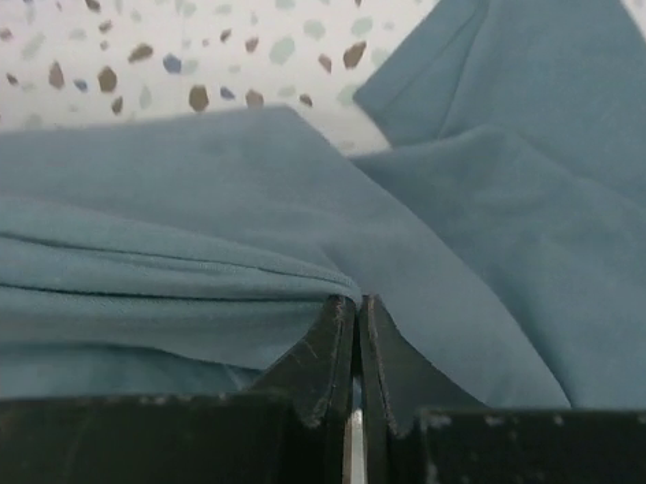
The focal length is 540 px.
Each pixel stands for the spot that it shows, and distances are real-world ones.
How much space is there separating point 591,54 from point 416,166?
0.433 feet

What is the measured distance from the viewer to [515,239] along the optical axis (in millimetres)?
322

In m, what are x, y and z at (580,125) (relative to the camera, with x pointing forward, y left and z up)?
(0.321, -0.160, 0.072)

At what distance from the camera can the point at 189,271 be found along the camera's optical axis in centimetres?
17.4

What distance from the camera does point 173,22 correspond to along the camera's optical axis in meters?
0.385

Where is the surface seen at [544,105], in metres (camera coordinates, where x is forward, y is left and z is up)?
(0.327, -0.138, 0.085)

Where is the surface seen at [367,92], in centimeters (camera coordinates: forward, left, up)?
(35.1, -2.9, 9.8)

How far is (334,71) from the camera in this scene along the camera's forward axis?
357 millimetres

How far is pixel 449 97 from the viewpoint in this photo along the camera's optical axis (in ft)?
1.115

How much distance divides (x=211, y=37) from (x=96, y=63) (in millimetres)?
87

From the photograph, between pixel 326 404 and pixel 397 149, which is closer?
pixel 326 404

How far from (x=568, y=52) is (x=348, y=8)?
0.146 metres

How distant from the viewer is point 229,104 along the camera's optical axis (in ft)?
1.217

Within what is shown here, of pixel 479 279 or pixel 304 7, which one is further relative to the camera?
pixel 304 7

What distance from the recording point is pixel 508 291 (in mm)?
318

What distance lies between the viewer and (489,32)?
1.108 ft

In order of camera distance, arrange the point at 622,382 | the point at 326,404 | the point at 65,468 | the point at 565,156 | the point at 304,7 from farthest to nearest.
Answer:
the point at 304,7, the point at 565,156, the point at 622,382, the point at 326,404, the point at 65,468

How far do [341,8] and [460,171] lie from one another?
139mm

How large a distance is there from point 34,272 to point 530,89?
28.9 cm

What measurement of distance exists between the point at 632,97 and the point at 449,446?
353 mm

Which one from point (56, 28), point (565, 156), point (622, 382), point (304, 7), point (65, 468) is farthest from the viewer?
point (56, 28)

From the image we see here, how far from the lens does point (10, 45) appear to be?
1.347ft
